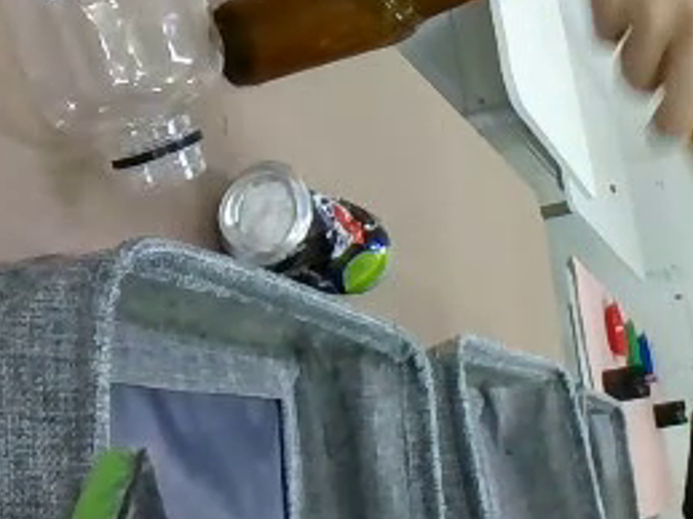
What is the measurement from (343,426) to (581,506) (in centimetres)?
34.6

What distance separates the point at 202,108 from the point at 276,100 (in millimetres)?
95

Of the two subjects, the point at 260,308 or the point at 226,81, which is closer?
the point at 260,308

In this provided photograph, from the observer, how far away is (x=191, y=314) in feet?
1.31

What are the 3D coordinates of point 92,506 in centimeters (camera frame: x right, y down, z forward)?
(-3.4, 3.3, 12.4)

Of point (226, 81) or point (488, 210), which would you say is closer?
point (226, 81)

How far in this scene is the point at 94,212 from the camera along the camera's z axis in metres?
0.42

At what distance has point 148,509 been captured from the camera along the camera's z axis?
0.434 ft

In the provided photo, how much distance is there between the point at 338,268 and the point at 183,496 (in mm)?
188

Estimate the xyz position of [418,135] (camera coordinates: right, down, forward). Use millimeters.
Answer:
(65, -113, 875)

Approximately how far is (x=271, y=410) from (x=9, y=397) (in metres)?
0.24

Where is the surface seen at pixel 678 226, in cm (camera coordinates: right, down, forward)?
(132.6, -12.4, 373.6)

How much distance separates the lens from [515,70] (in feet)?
4.93

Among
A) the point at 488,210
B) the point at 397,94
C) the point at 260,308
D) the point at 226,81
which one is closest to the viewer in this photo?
the point at 260,308

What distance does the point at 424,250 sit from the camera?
32.34 inches

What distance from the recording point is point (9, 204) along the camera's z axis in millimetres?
370

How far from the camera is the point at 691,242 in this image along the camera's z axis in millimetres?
3714

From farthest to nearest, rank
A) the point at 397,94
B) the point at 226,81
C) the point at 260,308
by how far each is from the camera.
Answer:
the point at 397,94
the point at 226,81
the point at 260,308

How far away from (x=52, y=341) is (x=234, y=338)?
0.613 feet

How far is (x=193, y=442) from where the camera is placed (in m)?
0.45

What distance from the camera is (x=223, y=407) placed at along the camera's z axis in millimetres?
472

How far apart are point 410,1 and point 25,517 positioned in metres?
0.35
